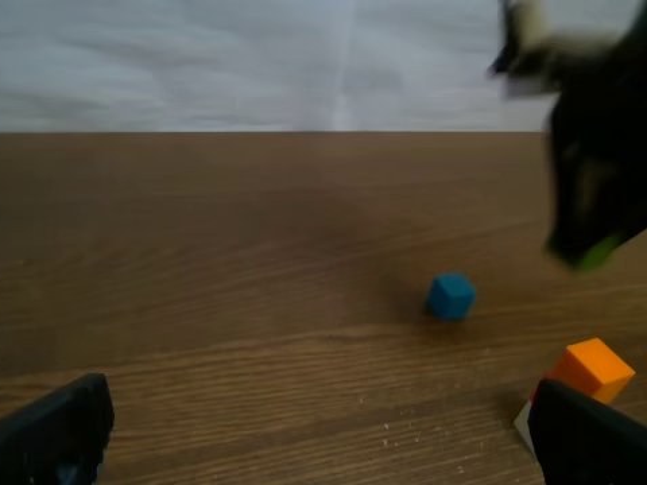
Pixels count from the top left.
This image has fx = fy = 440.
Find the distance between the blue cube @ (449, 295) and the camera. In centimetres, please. Roughly 35.6 centimetres.
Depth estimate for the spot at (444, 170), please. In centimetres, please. Roughly 60.8 centimetres.
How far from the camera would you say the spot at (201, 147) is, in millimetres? Roughly 567 millimetres.
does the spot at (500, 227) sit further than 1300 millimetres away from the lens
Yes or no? No.
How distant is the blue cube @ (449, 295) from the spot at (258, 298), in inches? Roughly 6.1 inches.
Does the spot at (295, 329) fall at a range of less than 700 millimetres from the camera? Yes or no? Yes.
